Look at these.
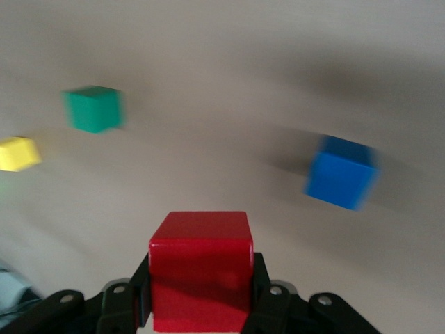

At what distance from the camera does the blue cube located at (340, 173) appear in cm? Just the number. 24.4
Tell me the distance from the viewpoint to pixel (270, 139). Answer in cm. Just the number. 30.9
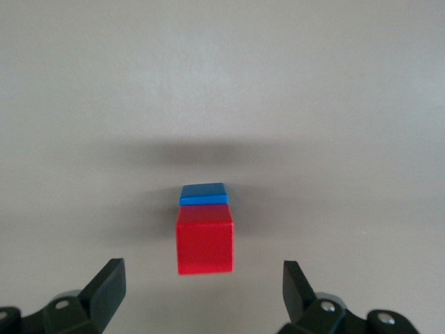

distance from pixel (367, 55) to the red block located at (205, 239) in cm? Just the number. 27.4
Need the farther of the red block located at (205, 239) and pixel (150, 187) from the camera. pixel (150, 187)
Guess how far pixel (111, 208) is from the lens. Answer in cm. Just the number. 31.4
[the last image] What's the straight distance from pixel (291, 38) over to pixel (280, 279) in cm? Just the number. 29.5
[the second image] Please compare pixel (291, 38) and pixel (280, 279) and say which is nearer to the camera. pixel (291, 38)
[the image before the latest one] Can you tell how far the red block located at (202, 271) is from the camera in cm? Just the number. 13.4
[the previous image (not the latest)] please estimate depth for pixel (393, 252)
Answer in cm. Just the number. 30.7
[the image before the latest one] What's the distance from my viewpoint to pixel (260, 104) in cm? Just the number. 29.6
